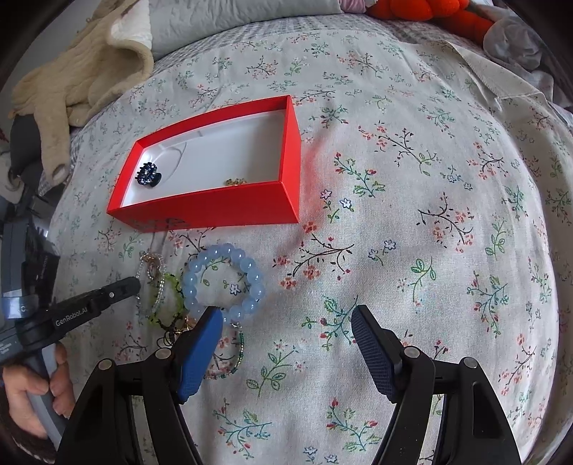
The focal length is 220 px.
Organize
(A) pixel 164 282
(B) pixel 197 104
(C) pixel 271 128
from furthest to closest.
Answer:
(B) pixel 197 104
(A) pixel 164 282
(C) pixel 271 128

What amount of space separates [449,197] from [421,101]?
141 millimetres

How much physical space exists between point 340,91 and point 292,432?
1.126 feet

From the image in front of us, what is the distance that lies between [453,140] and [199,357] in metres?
0.281

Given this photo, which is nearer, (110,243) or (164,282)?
(164,282)

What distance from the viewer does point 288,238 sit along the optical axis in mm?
170

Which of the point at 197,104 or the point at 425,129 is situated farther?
the point at 197,104

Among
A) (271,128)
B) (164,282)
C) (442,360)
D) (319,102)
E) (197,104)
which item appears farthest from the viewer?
(197,104)

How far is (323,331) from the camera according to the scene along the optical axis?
14.3 cm

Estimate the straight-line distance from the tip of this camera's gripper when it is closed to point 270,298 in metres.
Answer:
0.032

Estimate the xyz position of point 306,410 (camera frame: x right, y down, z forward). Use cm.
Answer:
(1.3, 10.9, 12.3)

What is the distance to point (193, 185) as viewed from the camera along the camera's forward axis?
0.165 metres

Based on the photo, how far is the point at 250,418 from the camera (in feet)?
0.403

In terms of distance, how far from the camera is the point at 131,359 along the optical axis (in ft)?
0.552

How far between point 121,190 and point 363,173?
233mm

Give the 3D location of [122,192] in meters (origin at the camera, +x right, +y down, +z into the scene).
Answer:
(-0.168, -0.060, 0.173)

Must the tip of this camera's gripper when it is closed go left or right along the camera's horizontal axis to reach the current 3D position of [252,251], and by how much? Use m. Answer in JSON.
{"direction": "left", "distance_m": 0.028}

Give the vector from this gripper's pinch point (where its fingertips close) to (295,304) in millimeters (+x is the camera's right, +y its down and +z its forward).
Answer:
(4, 1, 24)

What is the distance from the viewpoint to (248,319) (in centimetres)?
15.6

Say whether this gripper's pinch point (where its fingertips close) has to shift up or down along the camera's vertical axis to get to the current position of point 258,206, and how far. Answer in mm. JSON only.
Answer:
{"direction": "up", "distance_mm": 67}

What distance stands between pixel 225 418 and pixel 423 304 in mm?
167

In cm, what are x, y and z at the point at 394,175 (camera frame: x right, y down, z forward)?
(9.2, -6.5, 16.6)

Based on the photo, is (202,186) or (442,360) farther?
(202,186)

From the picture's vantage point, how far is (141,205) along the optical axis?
0.145 metres

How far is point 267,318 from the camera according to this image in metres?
0.154

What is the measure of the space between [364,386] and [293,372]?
0.051 meters

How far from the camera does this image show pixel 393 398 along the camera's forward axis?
0.195 feet
